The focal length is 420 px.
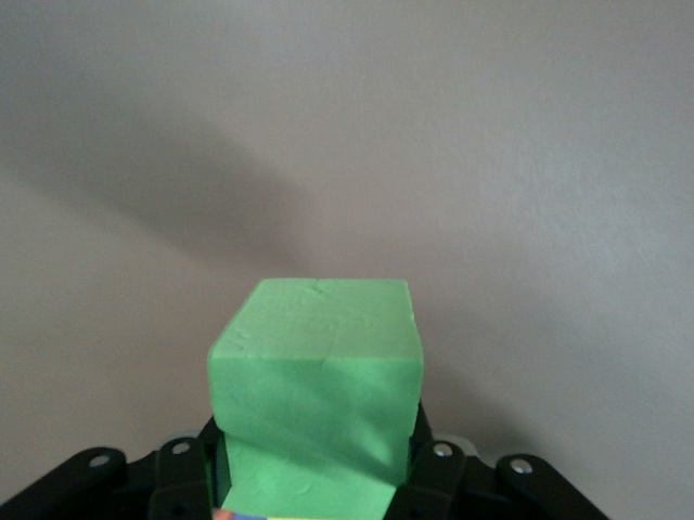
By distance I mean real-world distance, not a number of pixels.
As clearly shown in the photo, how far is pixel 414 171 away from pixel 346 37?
0.093 m

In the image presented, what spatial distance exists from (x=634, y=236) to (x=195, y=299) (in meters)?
0.320

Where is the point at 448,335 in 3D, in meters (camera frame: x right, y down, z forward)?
(0.075, 0.054, 0.322)

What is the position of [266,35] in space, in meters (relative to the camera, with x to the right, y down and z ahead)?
(-0.051, -0.140, 0.255)

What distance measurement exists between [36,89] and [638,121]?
1.270 ft

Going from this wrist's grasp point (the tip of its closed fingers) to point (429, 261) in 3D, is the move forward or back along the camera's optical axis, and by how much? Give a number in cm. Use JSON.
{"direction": "forward", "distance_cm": 13.8}

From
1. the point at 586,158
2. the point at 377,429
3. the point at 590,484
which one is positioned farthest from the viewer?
the point at 590,484

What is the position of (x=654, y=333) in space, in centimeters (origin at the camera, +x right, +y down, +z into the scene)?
(23.1, 5.2, 31.6)

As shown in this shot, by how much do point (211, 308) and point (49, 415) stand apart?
18.9cm

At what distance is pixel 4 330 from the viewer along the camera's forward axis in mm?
334

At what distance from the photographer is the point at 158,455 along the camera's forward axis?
110mm

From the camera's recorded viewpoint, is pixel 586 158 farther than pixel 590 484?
No

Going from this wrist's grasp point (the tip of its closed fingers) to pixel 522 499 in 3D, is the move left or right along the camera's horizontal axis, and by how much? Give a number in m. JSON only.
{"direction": "right", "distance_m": 0.050}

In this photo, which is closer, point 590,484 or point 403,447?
point 403,447

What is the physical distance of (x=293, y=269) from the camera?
30.7 cm

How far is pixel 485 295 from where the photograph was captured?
1.016ft

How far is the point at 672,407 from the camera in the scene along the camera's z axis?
1.108 ft

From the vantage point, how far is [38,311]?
327 millimetres

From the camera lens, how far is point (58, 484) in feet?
0.314

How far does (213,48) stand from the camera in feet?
0.847

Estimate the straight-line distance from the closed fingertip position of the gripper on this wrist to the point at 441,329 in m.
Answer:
0.176

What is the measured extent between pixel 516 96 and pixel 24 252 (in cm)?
36.4

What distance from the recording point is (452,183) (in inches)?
11.10

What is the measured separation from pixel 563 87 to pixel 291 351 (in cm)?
24.6

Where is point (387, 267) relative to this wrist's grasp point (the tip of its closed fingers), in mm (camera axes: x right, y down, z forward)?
(37, -60, 140)

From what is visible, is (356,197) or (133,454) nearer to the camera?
(356,197)

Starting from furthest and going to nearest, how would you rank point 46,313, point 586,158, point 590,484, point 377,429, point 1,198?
point 590,484 > point 46,313 > point 1,198 > point 586,158 > point 377,429
